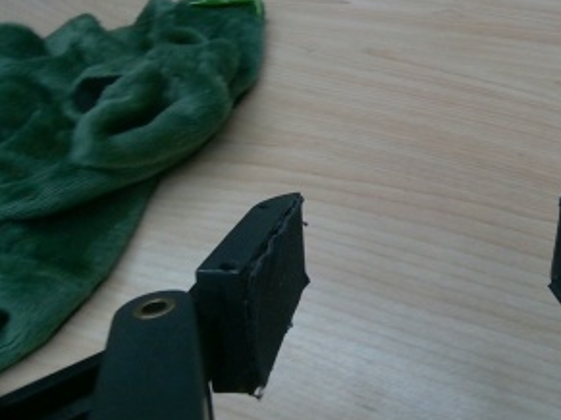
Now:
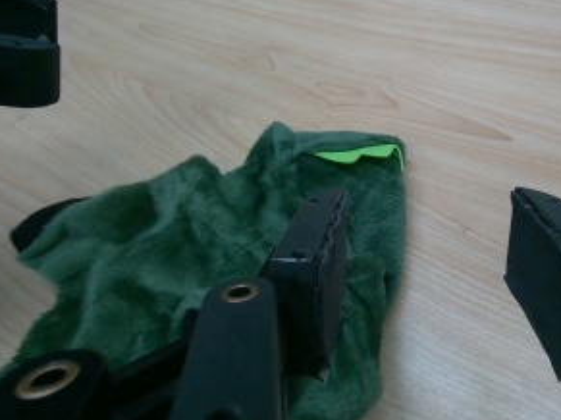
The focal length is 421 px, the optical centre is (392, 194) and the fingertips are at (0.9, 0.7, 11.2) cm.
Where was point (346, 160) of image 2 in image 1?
[213, 2]
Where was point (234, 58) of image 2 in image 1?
out of view
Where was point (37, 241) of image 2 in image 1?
out of view
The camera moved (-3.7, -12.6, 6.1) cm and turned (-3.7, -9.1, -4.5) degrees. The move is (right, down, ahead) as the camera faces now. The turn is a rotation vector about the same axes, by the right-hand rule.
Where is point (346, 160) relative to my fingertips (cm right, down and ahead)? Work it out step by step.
Match in image 1: (213, 2)
Lens distortion: small
With the camera's turn undone = (213, 2) rotated by (3.7, 9.1, 4.5) degrees = (299, -32)
Disparity in y = -32 - 160 = -192 px
Pixels from centre = -32 - 194 = -226 px
Depth = (focal length * move down - pixels from centre * move ahead) / disparity = (421 * (-12.6) - (-226) * 6.1) / (-192) = (-5304.6 - (-1378.6)) / (-192) = -3926 / (-192) = 20.4 cm
Right of the camera = (x - centre x) * depth / focal length = (346 - 392) * 20.4 / 421 = -2.2 cm
Down from the camera = (y - centre y) * depth / focal length = (160 - 194) * 20.4 / 421 = -1.6 cm
Offset = (right, down, depth) - fingertips = (-2.2, -1.6, 20.4) - (0.9, 0.7, 11.2) = (-3.1, -2.3, 9.2) cm
Would the fingertips close on that exact spot? no
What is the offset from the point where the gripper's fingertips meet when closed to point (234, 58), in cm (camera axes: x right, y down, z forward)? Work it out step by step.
Match in image 1: out of view, so can't triangulate
Estimated depth: about 30.7 cm
Right of the camera = (x - centre x) * depth / focal length = (234 - 392) * 30.7 / 421 = -11.5 cm
Down from the camera = (y - centre y) * depth / focal length = (58 - 194) * 30.7 / 421 = -9.9 cm
Offset = (right, down, depth) - fingertips = (-11.5, -9.9, 30.7) - (0.9, 0.7, 11.2) = (-12.4, -10.6, 19.5) cm
Would the fingertips close on that exact spot? no
